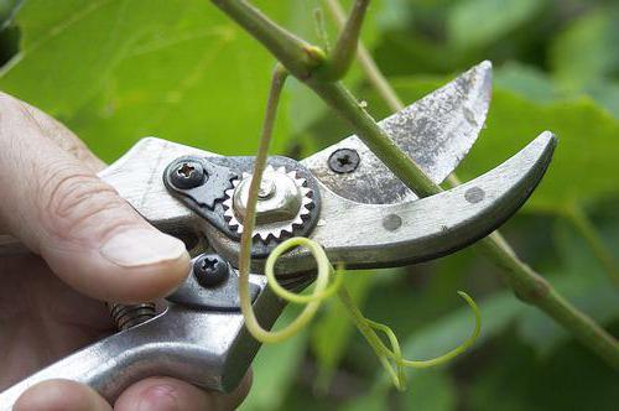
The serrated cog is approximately 2 centimeters in width.
